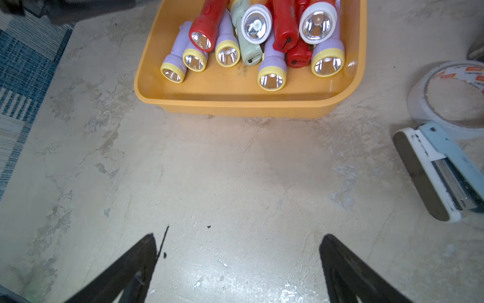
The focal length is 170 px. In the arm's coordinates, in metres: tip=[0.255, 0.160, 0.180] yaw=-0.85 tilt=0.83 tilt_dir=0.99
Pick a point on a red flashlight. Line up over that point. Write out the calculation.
Red flashlight: at (204, 30)
Where the gripper would land: (272, 226)
Offset right in the picture ≈ -0.089 m
Offset up in the picture ≈ 0.287 m
Picture right, in the arm's axes = (cos(yaw), sin(yaw)) = (cos(-0.85), sin(-0.85)) = (0.660, -0.751)
Picture up, in the arm's axes = (-sin(yaw), cos(yaw)) = (0.751, 0.660)
Move = offset right × picture right + offset up × picture up = -0.089 × (0.660, -0.751) + 0.287 × (0.751, 0.660) = (0.157, 0.256) m
New position = tip + move = (0.255, 0.160) + (0.157, 0.256) = (0.412, 0.416) m
Length of the move = √(0.157² + 0.256²) = 0.300 m
Lined up before moving (within 0.02 m)? 0.300 ≥ 0.02, so no
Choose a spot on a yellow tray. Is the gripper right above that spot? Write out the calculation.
Yellow tray: at (220, 91)
Where the gripper would land: (272, 226)
Offset right in the picture ≈ -0.085 m
Offset up in the picture ≈ 0.226 m
Picture right, in the arm's axes = (cos(yaw), sin(yaw)) = (cos(-0.85), sin(-0.85)) = (0.660, -0.751)
Picture up, in the arm's axes = (-sin(yaw), cos(yaw)) = (0.751, 0.660)
Move = offset right × picture right + offset up × picture up = -0.085 × (0.660, -0.751) + 0.226 × (0.751, 0.660) = (0.114, 0.213) m
New position = tip + move = (0.255, 0.160) + (0.114, 0.213) = (0.369, 0.373) m
Length of the move = √(0.114² + 0.213²) = 0.242 m
Lined up (within 0.02 m)? 0.242 ≥ 0.02, so no
